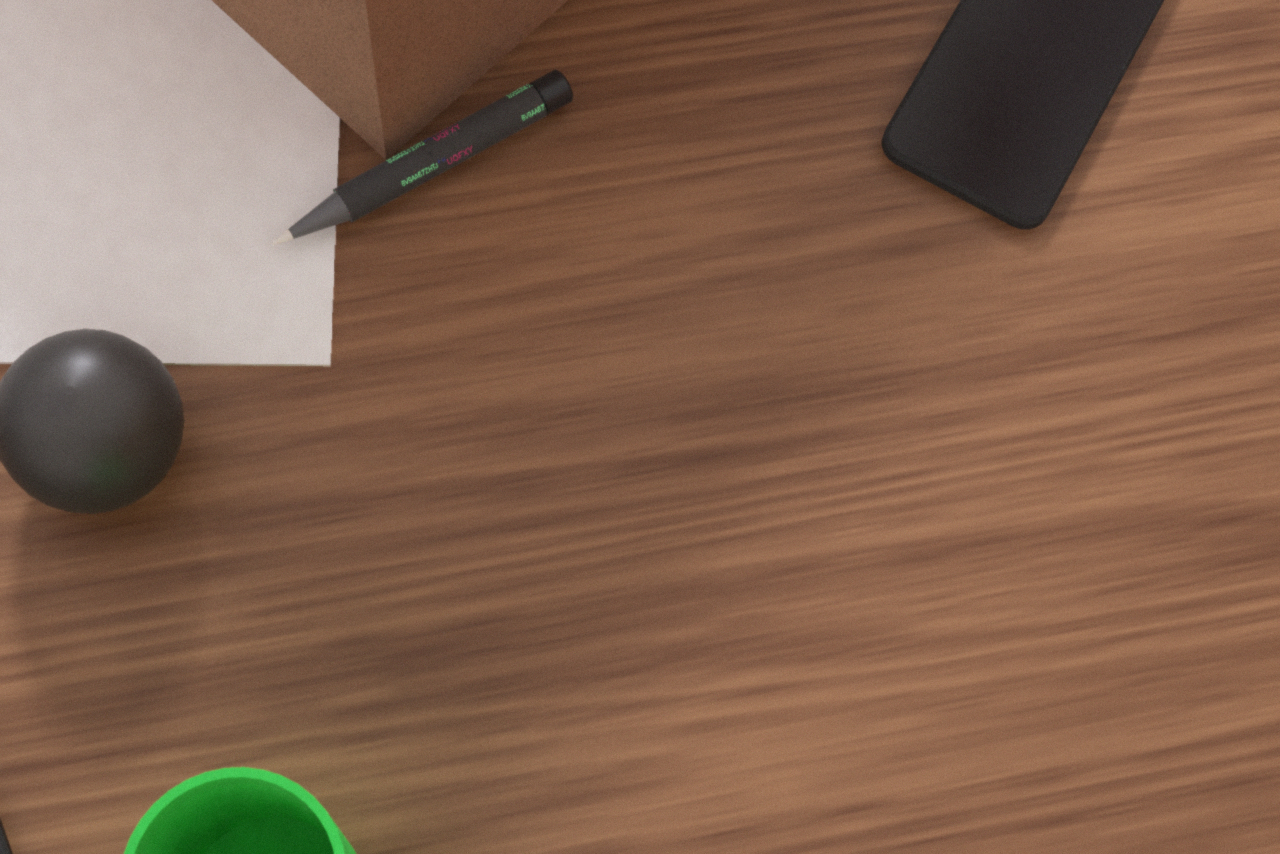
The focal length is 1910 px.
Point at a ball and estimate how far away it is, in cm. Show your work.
Pixel: (89, 421)
Edges: (92, 329), (92, 513)
Span in pixels = 513 − 329 = 184 px
True span ≈ 6.5 cm
Depth = focal length × true span / span in pixels = 1910 × 6.5 / 184 = 67.5 cm
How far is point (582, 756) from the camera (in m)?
0.69
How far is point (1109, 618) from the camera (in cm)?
72.4
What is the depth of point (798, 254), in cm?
76.3
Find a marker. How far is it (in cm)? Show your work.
Pixel: (436, 154)
Edges: (273, 243), (568, 83)
Span in pixels = √((568 − 273)² + (243 − 83)²) = 336 px
True span ≈ 13.3 cm
Depth = focal length × true span / span in pixels = 1910 × 13.3 / 336 = 75.6 cm
